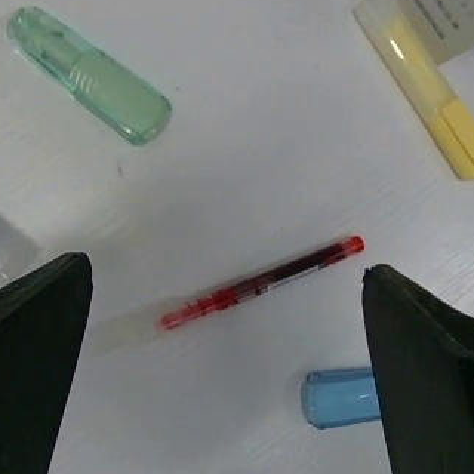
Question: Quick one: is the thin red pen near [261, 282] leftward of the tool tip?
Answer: No.

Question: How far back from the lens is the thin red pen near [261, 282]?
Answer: 29.1 centimeters.

